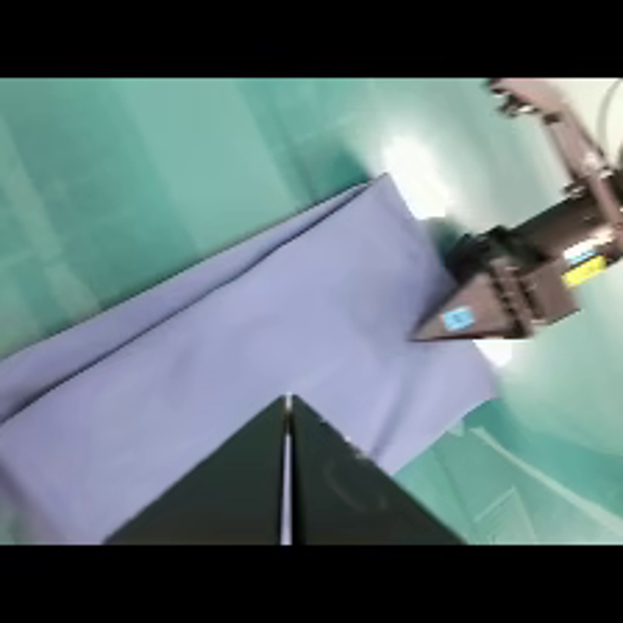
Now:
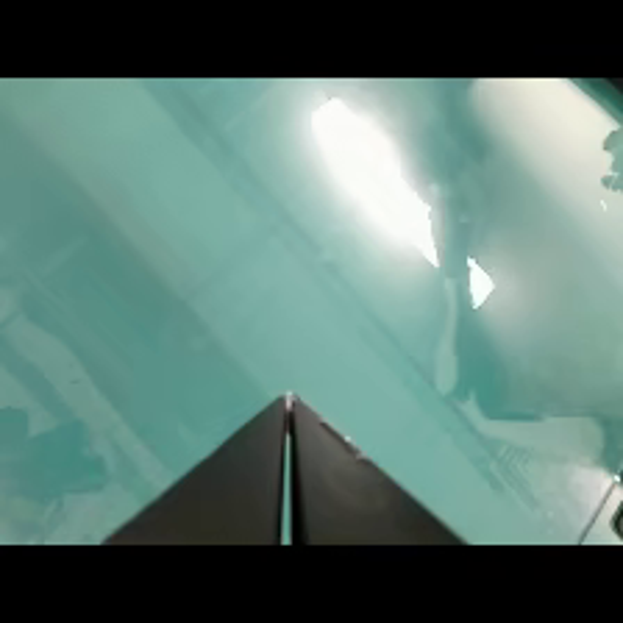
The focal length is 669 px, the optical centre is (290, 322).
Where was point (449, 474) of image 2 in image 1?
[563, 491]
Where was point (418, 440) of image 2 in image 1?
[544, 453]
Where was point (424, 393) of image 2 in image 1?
[557, 414]
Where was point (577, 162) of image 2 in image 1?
out of view
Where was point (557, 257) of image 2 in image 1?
out of view
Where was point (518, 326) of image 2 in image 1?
out of view
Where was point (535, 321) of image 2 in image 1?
out of view
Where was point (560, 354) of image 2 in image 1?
out of view
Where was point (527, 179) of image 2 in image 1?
out of view
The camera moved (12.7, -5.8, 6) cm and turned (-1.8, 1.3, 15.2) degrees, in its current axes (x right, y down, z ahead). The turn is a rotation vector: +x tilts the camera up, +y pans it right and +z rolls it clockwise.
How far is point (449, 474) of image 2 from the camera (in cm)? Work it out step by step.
Same point in image 1: (563, 491)
Lens distortion: small
Corrected for the turn = (563, 491) rotated by (1.8, -1.3, -15.2) degrees = (575, 393)
Parallax in x = 575 - 449 = 126 px
Pixels from centre = 575 - 290 = 285 px
Depth = (focal length · move right - pixels from centre · move ahead) / parallax = (669 · 12.7 - 285 · 6) / 126 = (8496.3 - 1710) / 126 = 6786.3 / 126 = 53.9 cm
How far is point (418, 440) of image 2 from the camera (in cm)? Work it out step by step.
Same point in image 1: (544, 453)
Lens distortion: small
Corrected for the turn = (544, 453) rotated by (1.8, -1.3, -15.2) degrees = (548, 362)
Parallax in x = 548 - 418 = 130 px
Pixels from centre = 548 - 290 = 258 px
Depth = (focal length · move right - pixels from centre · move ahead) / parallax = (669 · 12.7 - 258 · 6) / 130 = (8496.3 - 1548) / 130 = 6948.3 / 130 = 53.4 cm
